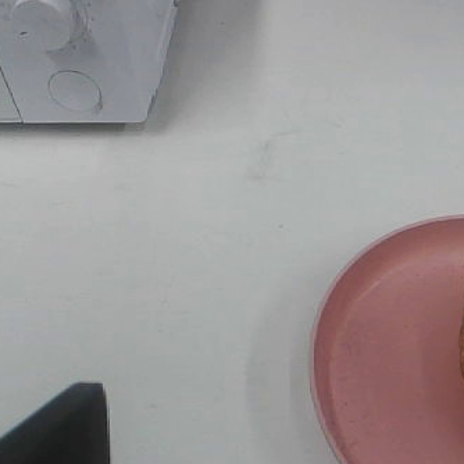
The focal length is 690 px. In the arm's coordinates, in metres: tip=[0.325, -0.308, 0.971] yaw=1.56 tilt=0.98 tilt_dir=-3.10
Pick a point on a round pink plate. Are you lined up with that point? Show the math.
Round pink plate: pixel (389, 373)
Spot straight below the gripper: below the image
Error right in the image ~ 0.033 m
Error up in the image ~ 0.121 m
Image right, in the arm's axes = (cos(yaw), sin(yaw)) = (cos(1.56), sin(1.56)) = (0.011, 1.000)
Image up, in the arm's axes = (-sin(yaw), cos(yaw)) = (-1.000, 0.011)
Move = error right * image right + error up * image up = 0.033 * (0.011, 1.000) + 0.121 * (-1.000, 0.011) = (-0.121, 0.034) m
New position = tip + move = (0.325, -0.308) + (-0.121, 0.034) = (0.204, -0.274) m
Distance to move = sqrt((-0.121)**2 + 0.034**2) = 0.126 m
Lined up (within 0.02 m)? 0.126 >= 0.02, so no
